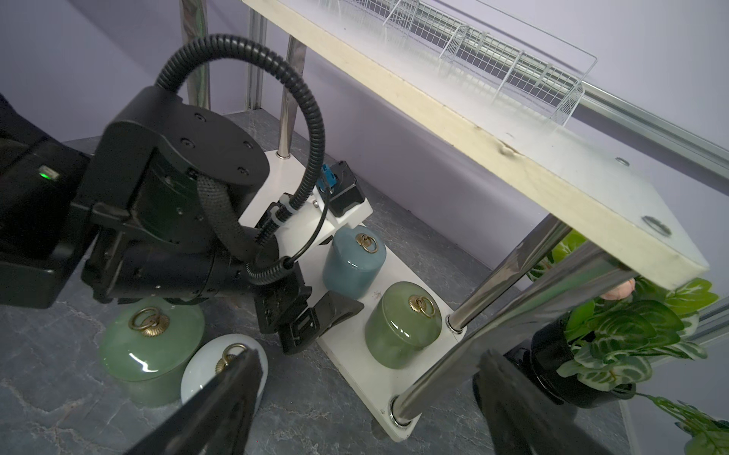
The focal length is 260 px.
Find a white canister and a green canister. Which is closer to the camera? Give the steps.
White canister: at (198, 375), depth ~ 23.7 cm
Green canister: at (403, 326), depth ~ 28.3 cm
Depths: 23.7 < 28.3
Closer: white canister
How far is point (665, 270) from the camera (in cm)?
10.9
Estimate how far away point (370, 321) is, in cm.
33.0
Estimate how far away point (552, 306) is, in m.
0.155
